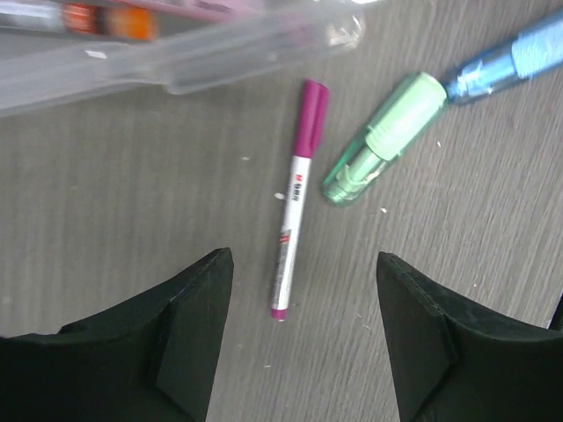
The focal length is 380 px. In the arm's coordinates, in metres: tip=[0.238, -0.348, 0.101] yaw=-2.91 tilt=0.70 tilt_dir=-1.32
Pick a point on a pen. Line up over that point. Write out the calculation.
Pen: pixel (296, 189)
Going straight down, the gripper lands at: (304, 219)
Error right in the image ≈ -0.005 m
Error up in the image ≈ 0.020 m
Image right, in the arm's axes = (cos(yaw), sin(yaw)) = (cos(-2.91), sin(-2.91)) = (-0.973, -0.230)
Image up, in the arm's axes = (-sin(yaw), cos(yaw)) = (0.230, -0.973)
Move = error right × image right + error up × image up = -0.005 × (-0.973, -0.230) + 0.020 × (0.230, -0.973) = (0.009, -0.018) m
New position = tip + move = (0.238, -0.348) + (0.009, -0.018) = (0.247, -0.366) m
Length of the move = √(0.009² + (-0.018)²) = 0.02012 m
Lined up to begin with (within 0.02 m)? 0.02012 ≥ 0.02, so no
